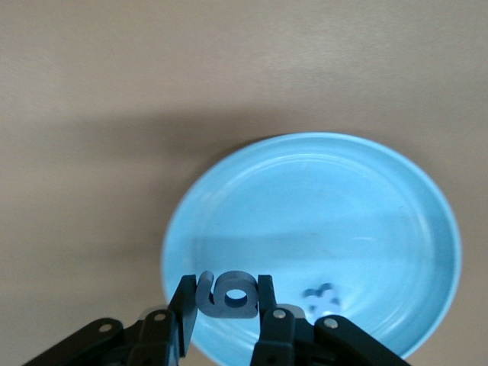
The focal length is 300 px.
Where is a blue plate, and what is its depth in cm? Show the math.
Location: (331, 213)
Opposite edges: (184, 197), (459, 267)
Span in pixels = sqrt((459 - 184)**2 + (267 - 197)**2) = 284 px
True span ~ 18.3 cm
Distance = focal length * true span / span in pixels = 300 * 18.3 / 284 = 19.3 cm
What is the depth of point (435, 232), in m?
0.194
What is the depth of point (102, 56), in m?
0.187
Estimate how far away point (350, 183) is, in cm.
20.0
